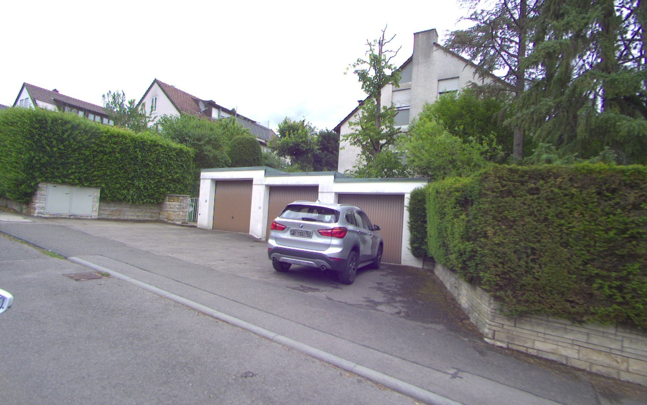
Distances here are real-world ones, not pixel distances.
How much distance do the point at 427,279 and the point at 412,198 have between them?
2.28 meters

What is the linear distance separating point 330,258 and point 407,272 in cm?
355

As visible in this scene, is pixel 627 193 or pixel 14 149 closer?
pixel 627 193

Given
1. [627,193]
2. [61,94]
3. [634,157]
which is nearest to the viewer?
[627,193]

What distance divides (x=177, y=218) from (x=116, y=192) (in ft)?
8.68

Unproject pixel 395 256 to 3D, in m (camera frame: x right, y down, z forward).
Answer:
(2.23, 1.36, 10.54)

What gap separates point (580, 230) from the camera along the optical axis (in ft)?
12.2

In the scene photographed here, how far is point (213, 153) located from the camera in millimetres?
18817

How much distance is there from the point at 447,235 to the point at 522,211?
2.13 meters

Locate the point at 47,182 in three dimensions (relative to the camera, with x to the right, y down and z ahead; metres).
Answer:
(-9.96, -1.00, 11.93)

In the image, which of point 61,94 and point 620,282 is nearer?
point 620,282

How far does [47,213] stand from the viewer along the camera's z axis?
11.6 m

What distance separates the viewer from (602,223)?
3.64 metres

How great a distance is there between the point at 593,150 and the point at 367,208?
6.45 meters

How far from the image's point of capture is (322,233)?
640cm

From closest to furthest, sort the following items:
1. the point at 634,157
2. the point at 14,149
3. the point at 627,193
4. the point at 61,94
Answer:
1. the point at 627,193
2. the point at 634,157
3. the point at 14,149
4. the point at 61,94

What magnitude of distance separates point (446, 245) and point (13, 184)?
1430 cm

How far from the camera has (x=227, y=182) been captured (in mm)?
14465

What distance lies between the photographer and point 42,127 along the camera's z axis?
38.4 feet

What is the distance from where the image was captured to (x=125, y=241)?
9251 millimetres

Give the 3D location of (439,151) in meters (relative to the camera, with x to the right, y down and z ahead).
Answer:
(3.64, -1.84, 10.56)

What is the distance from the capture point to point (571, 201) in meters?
3.80

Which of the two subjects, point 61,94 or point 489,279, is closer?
point 489,279
